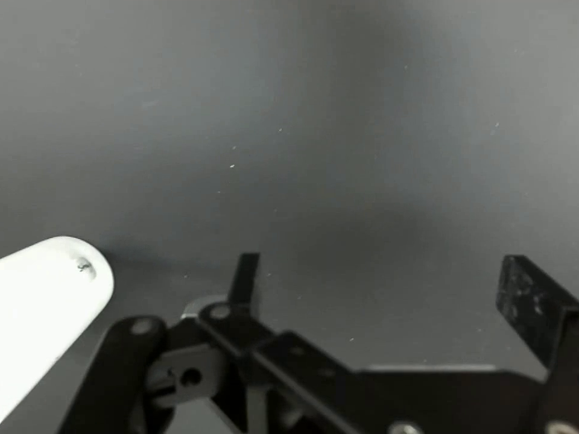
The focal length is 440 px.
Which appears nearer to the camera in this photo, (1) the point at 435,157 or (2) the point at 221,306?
(2) the point at 221,306

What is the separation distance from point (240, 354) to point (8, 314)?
0.683ft

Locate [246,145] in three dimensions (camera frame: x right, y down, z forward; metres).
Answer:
(-0.029, -0.049, 0.307)

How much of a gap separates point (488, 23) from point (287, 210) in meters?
0.17

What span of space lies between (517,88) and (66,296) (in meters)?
0.32

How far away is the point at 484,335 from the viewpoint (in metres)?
0.32

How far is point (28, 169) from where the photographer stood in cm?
33.5

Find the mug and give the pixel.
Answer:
(32, 307)

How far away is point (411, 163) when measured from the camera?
0.29m

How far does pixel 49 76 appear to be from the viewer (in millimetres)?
312

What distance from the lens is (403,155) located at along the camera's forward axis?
0.965 ft

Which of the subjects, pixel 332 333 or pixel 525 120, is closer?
pixel 525 120

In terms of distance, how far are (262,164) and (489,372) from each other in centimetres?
23.3

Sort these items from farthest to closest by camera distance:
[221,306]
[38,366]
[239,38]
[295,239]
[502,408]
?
[295,239] → [239,38] → [38,366] → [221,306] → [502,408]

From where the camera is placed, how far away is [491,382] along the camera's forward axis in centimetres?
9.2

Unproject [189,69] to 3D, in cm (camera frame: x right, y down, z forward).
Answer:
(-6.6, -9.9, 29.7)

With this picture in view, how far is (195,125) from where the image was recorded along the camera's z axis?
308mm

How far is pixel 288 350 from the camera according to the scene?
0.09 metres
